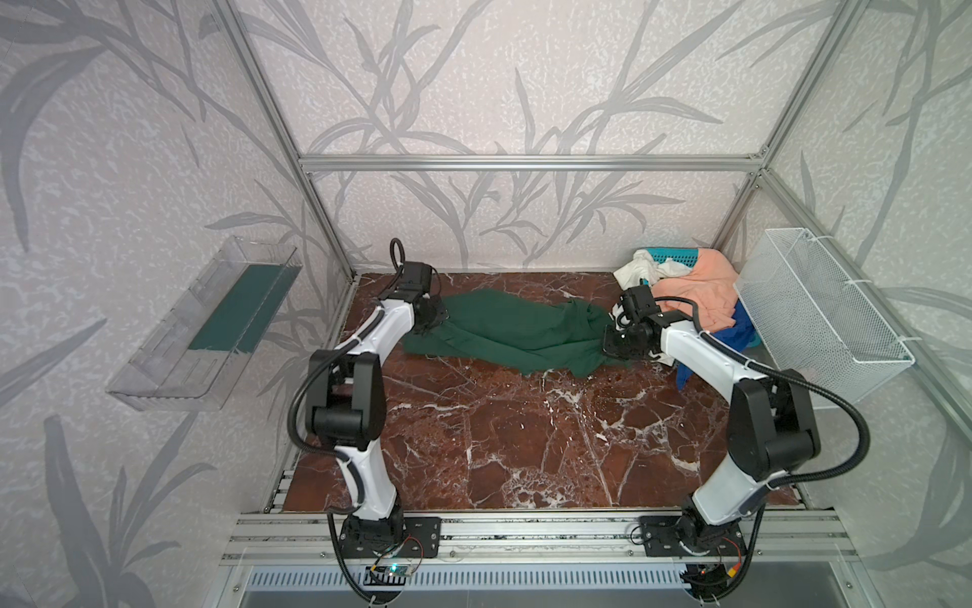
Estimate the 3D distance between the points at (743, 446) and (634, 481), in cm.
40.2
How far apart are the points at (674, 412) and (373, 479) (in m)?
0.712
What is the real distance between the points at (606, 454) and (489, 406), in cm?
30.1
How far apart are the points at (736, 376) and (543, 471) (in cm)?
49.0
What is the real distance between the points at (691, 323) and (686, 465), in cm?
39.6
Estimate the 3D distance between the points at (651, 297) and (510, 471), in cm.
49.0
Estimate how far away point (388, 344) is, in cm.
60.6
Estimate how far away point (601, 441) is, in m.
0.885
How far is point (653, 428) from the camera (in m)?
0.905
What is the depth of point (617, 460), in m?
0.856
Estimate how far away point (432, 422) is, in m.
0.913
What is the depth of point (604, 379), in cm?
99.5
